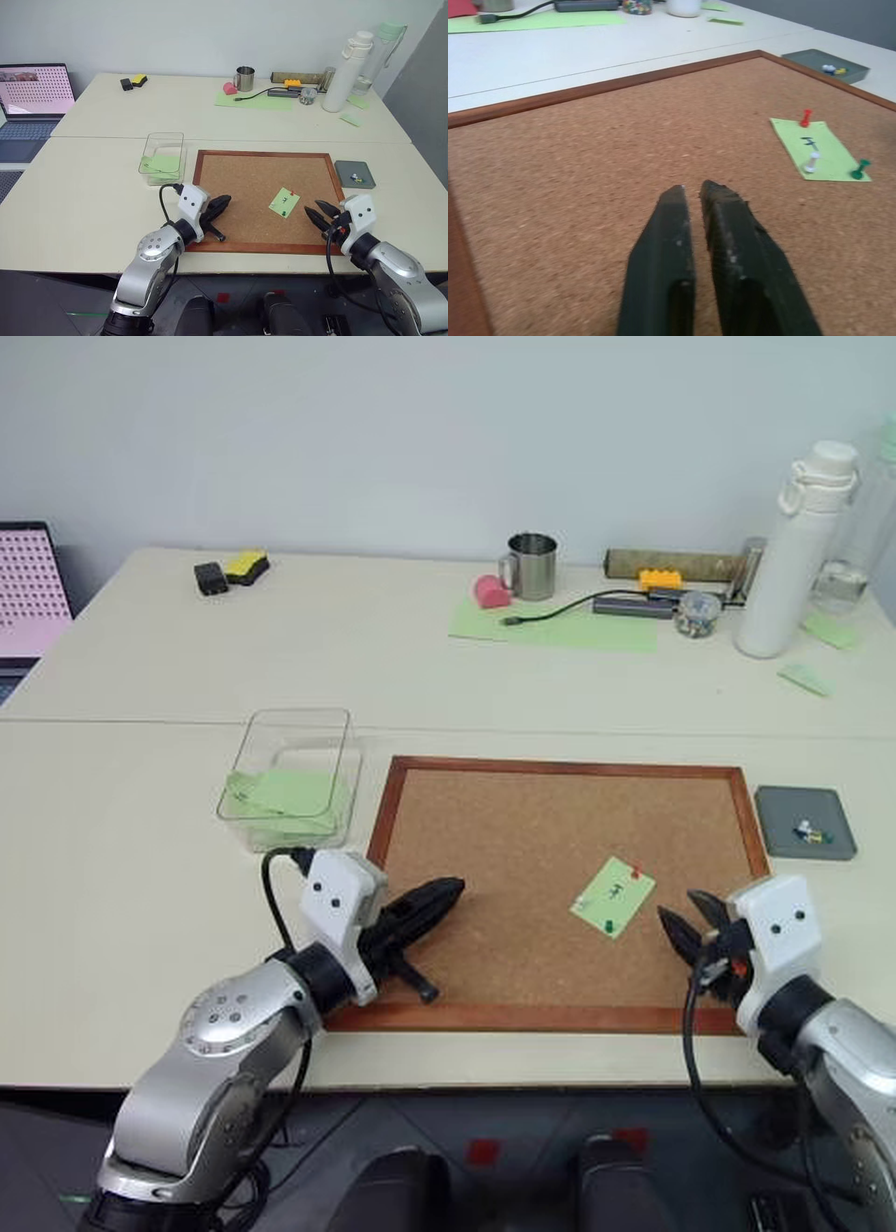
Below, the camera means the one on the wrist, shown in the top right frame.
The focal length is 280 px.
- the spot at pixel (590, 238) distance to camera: 13.5 centimetres
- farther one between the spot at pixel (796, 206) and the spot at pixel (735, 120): the spot at pixel (735, 120)
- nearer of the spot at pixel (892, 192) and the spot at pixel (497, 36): the spot at pixel (892, 192)
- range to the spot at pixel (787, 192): 17.0 centimetres
